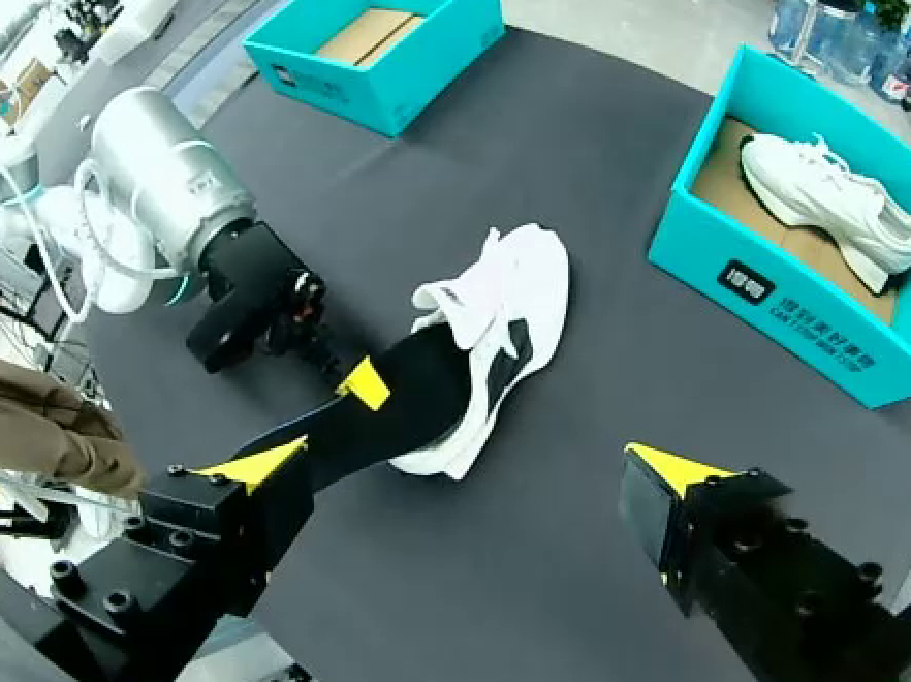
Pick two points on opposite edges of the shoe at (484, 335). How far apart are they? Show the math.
Actual size ≈ 24.0 cm
Opposite edges: (467, 470), (498, 235)
Size in pixels = sqrt((498 - 467)^2 + (470 - 235)^2) = 237 px
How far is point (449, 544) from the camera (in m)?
0.404
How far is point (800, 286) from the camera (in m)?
0.316
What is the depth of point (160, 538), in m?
0.056
